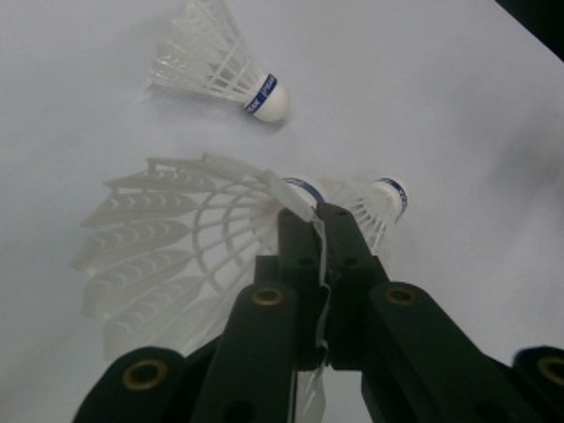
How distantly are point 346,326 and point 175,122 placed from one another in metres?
0.178

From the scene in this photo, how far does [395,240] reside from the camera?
0.788 feet

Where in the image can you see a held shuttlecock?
[173,245]

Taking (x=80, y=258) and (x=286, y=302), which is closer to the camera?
(x=286, y=302)

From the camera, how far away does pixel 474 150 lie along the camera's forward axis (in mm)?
299

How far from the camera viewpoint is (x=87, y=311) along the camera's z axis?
0.554 feet

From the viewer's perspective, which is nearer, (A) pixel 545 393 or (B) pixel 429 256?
(A) pixel 545 393

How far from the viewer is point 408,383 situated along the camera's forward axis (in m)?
0.056

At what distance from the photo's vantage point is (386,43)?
31.8 centimetres

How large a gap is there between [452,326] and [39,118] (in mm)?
216

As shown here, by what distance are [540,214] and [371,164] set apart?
0.475 feet

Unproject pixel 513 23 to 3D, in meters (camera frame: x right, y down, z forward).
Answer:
(0.238, -0.193, 0.395)

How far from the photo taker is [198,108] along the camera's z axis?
0.232m

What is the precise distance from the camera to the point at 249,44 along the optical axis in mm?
267

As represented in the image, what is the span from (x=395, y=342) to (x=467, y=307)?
0.675 ft

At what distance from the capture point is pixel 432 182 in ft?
0.890

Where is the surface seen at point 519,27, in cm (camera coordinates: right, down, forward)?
(24.5, -19.0, 39.6)

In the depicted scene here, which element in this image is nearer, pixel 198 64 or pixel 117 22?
pixel 198 64
